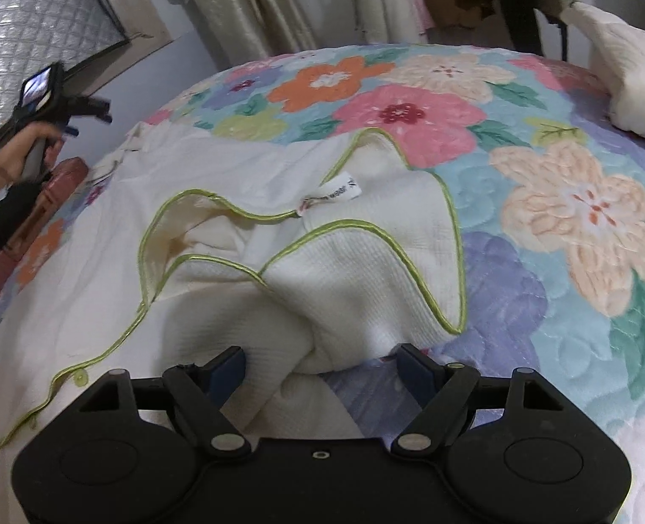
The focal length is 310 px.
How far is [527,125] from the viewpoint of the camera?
0.219 m

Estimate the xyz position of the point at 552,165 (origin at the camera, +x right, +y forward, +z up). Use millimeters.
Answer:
(175, 184, 76)

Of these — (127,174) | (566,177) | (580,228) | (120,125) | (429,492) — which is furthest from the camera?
(120,125)

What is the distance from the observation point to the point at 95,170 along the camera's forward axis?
0.544 metres

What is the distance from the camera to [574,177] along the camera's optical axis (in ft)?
0.564

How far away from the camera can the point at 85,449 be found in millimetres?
41

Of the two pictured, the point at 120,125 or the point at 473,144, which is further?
the point at 120,125

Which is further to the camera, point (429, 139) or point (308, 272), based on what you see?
point (429, 139)

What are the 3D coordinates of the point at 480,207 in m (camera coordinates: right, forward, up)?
(0.100, 0.180, 0.036)

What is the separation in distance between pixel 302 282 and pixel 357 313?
0.025 meters

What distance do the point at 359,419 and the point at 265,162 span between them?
219mm

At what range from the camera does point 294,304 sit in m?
0.124

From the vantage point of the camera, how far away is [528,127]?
21.8 cm

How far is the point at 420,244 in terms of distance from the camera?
0.446 ft

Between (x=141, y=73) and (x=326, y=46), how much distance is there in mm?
693

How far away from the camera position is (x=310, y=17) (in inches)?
36.72

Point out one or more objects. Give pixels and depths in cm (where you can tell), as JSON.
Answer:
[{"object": "white pillow", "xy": [622, 71]}, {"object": "floral quilt", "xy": [559, 198], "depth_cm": 16.6}, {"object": "green button", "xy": [81, 379], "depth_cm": 18.4}, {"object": "neck label", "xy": [330, 194]}, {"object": "white waffle-knit garment", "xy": [241, 177], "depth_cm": 26.0}]

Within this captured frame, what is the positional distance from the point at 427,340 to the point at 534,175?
15.6 cm
